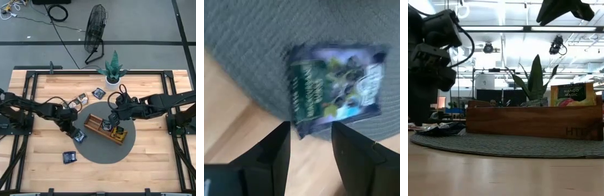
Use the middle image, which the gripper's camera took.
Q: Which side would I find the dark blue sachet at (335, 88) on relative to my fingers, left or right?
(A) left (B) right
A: B
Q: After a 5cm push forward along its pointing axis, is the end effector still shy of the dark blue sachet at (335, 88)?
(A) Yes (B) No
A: B
